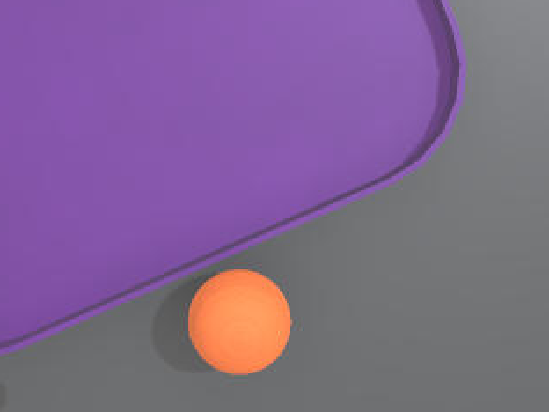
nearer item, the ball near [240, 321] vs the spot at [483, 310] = The ball near [240, 321].
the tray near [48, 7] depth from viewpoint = 10.0 inches.
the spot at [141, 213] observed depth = 10.7 inches.
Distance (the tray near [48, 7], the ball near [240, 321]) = 5.5 inches.
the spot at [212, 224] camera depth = 10.8 inches.
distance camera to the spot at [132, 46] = 10.2 inches.
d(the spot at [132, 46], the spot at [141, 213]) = 2.6 inches.
